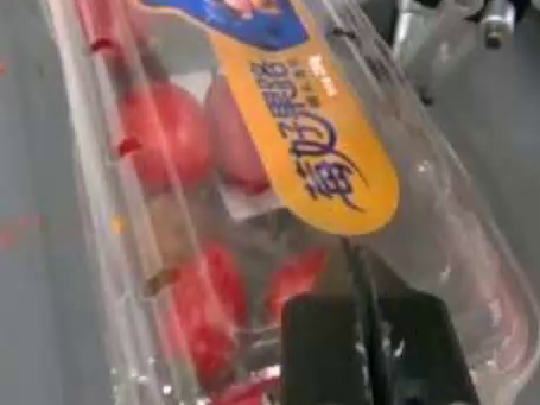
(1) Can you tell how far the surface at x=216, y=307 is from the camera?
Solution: About 0.153 metres.
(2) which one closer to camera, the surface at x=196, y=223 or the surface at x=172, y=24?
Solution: The surface at x=196, y=223.
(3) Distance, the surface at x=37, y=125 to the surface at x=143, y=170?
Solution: About 0.056 metres.
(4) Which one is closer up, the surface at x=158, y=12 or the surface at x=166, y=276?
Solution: The surface at x=166, y=276.
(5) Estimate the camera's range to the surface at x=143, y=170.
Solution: About 0.173 metres.
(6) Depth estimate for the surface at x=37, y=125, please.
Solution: About 0.206 metres.
